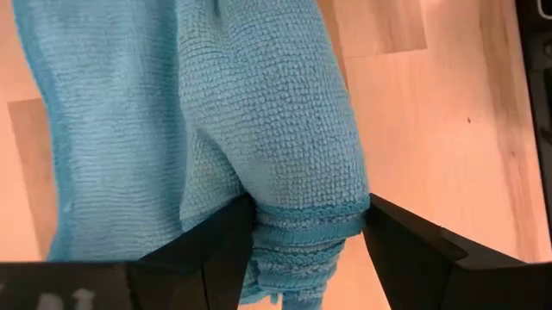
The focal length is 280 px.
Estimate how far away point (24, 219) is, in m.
0.105
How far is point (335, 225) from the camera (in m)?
0.094
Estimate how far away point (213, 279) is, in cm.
6.3
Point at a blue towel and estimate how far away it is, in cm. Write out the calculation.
Pixel: (196, 97)
Edges: (53, 155), (362, 155)
Size in pixels = 362 - 53 = 309 px
True size: about 11.1 cm
Distance = focal length * true size / size in pixels = 280 * 11.1 / 309 = 10.1 cm
